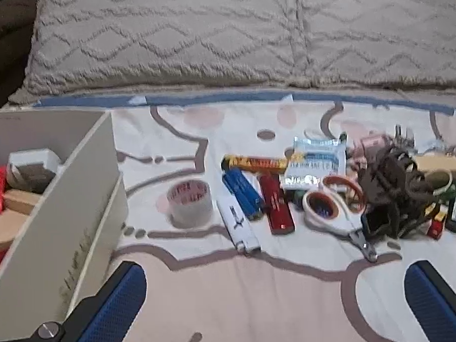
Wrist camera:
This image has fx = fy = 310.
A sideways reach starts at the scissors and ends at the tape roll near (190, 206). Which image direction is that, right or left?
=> Left.
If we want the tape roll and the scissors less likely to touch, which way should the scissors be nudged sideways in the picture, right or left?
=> Right.
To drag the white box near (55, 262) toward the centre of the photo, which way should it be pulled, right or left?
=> Right.
